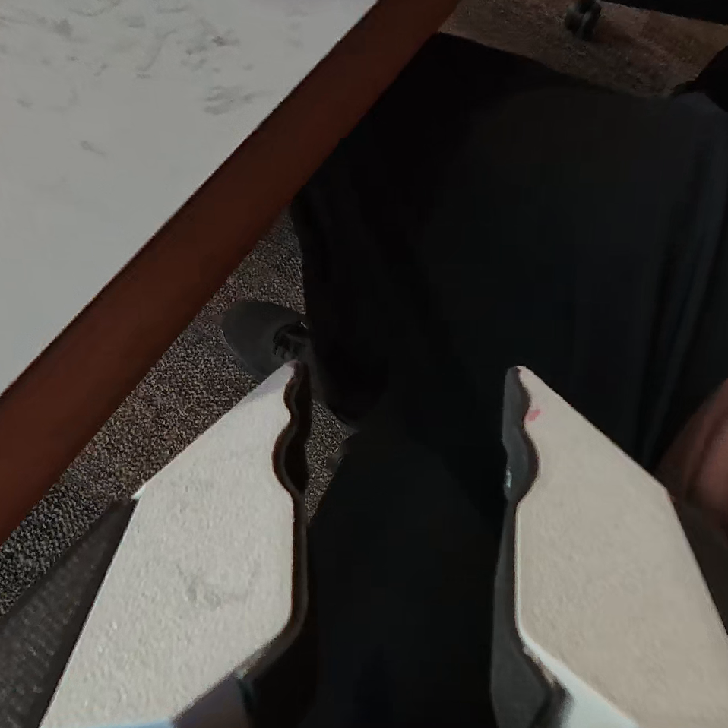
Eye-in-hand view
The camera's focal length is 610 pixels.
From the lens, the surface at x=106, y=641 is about 71 mm away.
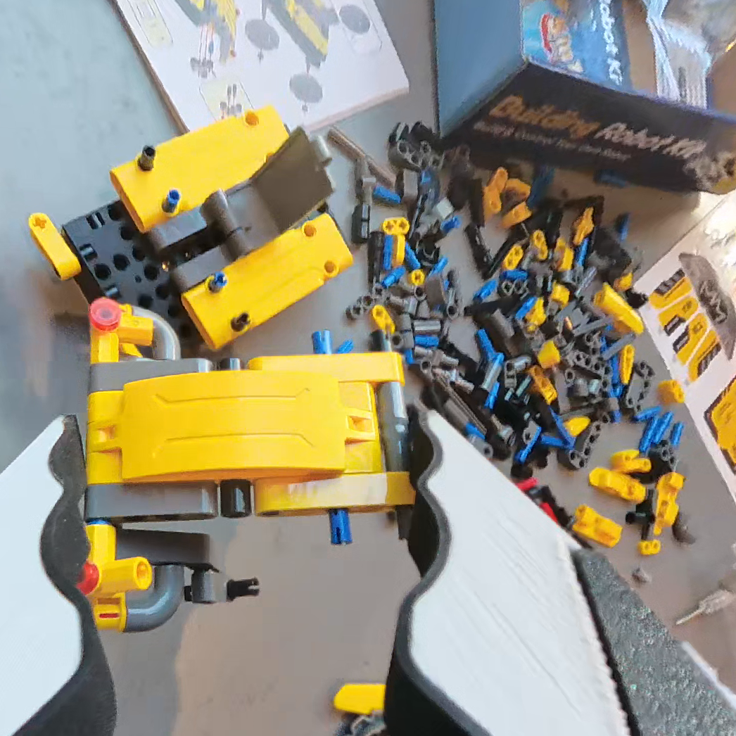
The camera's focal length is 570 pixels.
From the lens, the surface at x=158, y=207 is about 208 mm away.
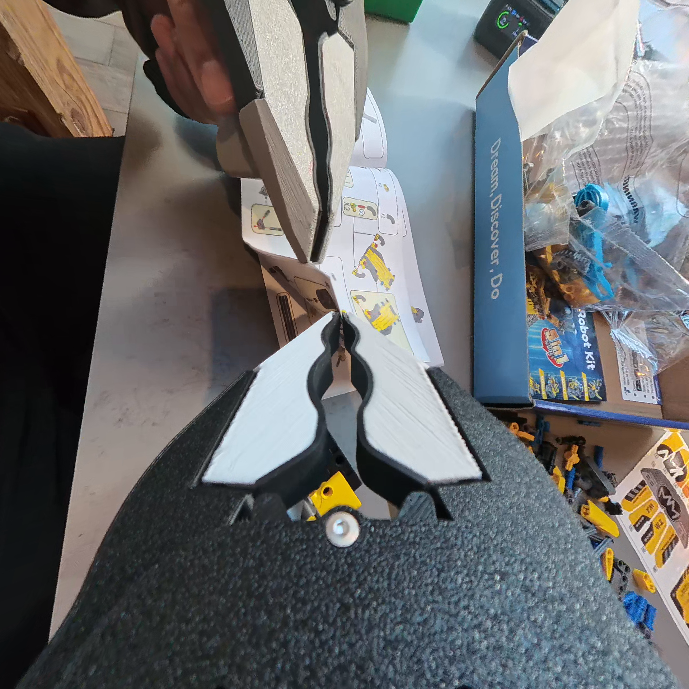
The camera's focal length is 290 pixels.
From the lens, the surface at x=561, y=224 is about 166 mm away.
